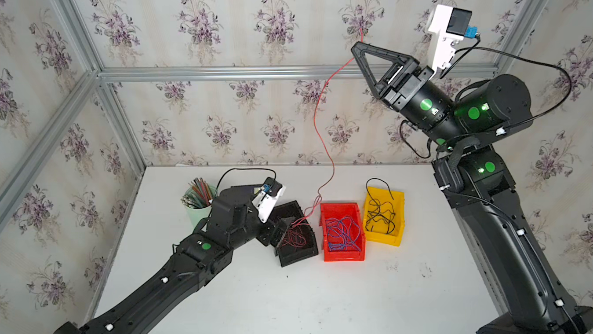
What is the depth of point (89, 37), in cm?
88.5
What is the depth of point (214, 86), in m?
1.03
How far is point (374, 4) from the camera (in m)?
0.86
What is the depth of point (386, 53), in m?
0.44
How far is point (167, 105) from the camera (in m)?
1.08
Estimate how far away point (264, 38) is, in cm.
92.3
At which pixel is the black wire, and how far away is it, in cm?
(380, 213), 106.8 cm
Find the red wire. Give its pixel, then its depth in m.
(292, 236), 1.014 m
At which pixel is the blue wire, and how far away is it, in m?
(343, 233), 1.003 m
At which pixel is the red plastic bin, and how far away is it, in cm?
(343, 232), 100.5 cm
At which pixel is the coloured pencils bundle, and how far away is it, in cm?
(199, 193), 97.4 cm
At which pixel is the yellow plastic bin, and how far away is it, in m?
(384, 210), 1.077 m
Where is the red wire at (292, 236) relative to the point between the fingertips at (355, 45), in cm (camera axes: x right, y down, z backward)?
-7.5, 33.8, -56.3
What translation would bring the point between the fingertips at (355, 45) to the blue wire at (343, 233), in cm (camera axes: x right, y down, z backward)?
8.5, 32.7, -55.2
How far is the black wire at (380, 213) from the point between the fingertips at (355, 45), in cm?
70.8
